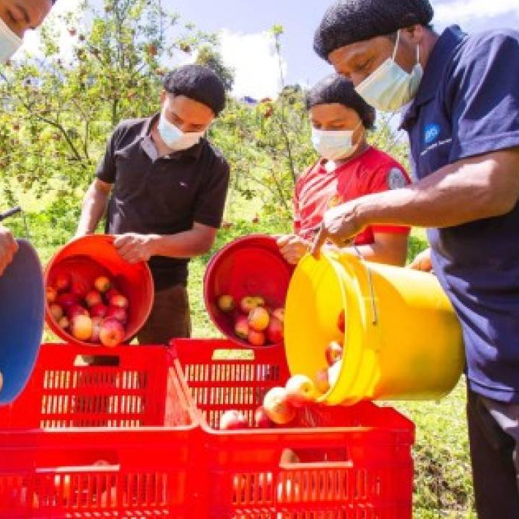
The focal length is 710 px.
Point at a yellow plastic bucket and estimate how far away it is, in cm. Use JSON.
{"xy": [373, 330], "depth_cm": 122.2}
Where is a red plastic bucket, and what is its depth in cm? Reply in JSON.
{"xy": [106, 264], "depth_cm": 200.1}
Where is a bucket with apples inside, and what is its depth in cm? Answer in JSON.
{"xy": [248, 291], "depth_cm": 202.6}
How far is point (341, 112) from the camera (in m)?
1.92
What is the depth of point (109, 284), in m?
1.99
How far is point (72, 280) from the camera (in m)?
1.97
